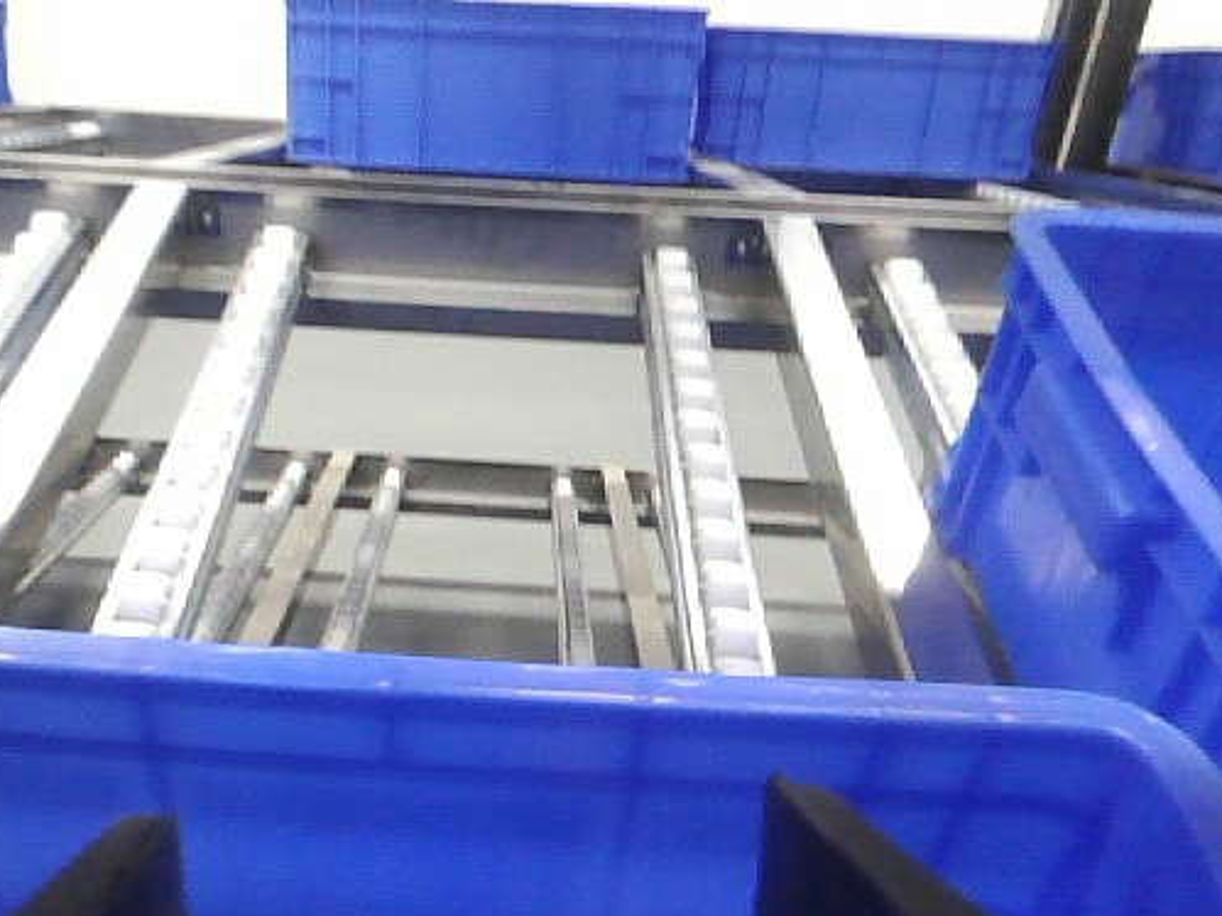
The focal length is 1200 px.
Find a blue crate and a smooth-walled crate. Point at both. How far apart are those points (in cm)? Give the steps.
Blue crate: pixel (554, 91), depth ≈ 127.5 cm
Smooth-walled crate: pixel (444, 855), depth ≈ 37.2 cm
Gap in the image plane ≈ 59.5 cm
Depth gap = 127.5 − 37.2 = 90.3 cm
Distance = √(gap in the image plane² + depth gap²) = √(59.5² + 90.3²) = 108.1 cm
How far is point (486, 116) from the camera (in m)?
1.282
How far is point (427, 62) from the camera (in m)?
1.266
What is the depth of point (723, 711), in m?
0.327
